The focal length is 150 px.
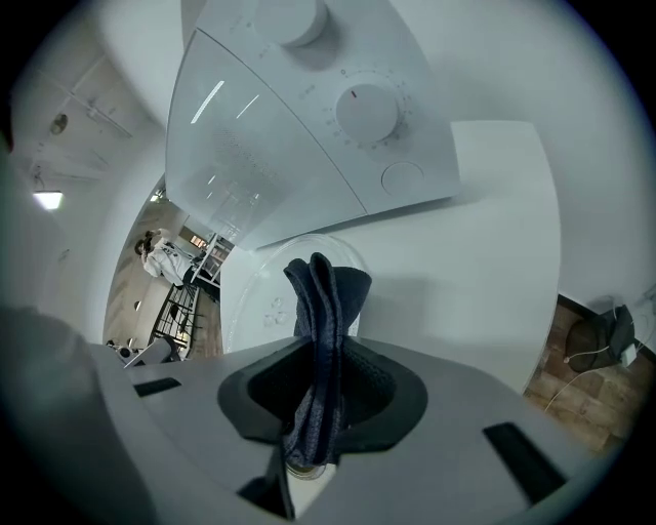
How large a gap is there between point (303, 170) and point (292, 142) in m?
0.029

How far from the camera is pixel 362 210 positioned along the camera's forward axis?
0.162 m

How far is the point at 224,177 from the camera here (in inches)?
6.69

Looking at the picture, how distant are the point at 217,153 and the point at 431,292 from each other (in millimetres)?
261

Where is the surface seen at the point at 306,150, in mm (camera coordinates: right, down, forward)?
(-18, -94, 115)

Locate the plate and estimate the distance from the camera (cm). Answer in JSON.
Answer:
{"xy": [251, 303], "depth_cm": 27.1}

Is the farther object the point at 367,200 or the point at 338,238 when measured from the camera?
the point at 338,238

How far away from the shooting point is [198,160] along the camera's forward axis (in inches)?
5.80

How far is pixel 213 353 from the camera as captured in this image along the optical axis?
1860 millimetres

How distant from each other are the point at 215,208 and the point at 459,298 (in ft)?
1.200

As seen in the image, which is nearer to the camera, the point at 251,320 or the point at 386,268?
the point at 386,268

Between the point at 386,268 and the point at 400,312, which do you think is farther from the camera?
the point at 386,268

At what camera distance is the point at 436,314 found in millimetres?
102

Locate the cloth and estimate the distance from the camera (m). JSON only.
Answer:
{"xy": [327, 297], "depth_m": 0.096}

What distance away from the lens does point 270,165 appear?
0.457 feet

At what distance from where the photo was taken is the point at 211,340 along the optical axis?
2.078 m

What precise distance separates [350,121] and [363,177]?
0.049 meters

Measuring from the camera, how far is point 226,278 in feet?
1.515

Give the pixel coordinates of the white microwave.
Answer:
(298,113)

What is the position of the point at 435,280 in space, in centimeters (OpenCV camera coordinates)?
(9.0, 1.7, 11.5)
